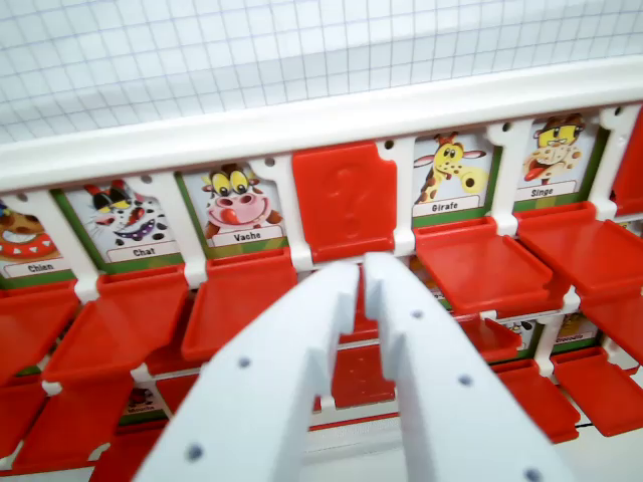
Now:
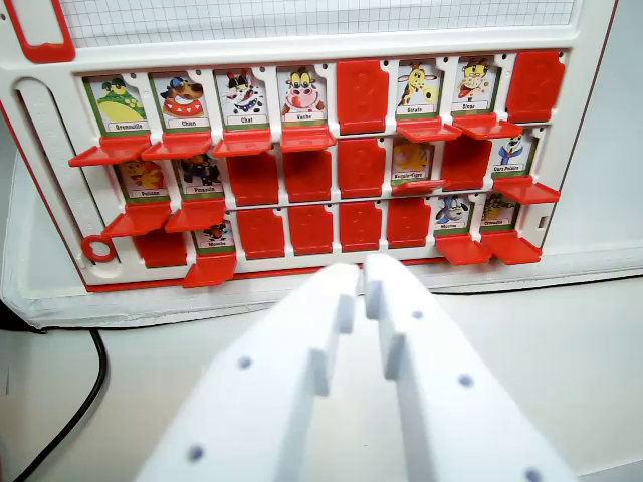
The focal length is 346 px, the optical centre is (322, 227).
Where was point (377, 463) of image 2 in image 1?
out of view
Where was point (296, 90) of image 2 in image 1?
[226, 199]
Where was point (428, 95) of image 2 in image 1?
[470, 183]
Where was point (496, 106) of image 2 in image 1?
[595, 192]
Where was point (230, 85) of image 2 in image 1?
[97, 205]
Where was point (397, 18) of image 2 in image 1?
[408, 61]
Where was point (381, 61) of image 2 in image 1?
[379, 144]
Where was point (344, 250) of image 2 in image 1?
[338, 406]
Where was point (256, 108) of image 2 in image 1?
[157, 234]
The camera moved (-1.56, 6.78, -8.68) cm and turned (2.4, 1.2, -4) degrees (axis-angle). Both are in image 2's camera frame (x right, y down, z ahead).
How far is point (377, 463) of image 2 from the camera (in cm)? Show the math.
Same point in image 1: out of view, so can't triangulate
Depth by eye ~ 21.0 cm
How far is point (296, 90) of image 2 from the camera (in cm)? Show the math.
Same point in image 1: (226, 199)
Lens distortion: small
With the camera's turn undone = (226, 199) rotated by (-2.4, -1.2, 4) degrees = (220, 207)
Parallax in y = 207 - 90 = 117 px
Pixels from centre = 207 - 227 = -20 px
Depth = (focal length * move down - pixels from centre * move ahead) / parallax = (346 * 6.78 - (-20) * (-8.68)) / 117 = (2345.88 - 173.6) / 117 = 2172.28 / 117 = 18.6 cm
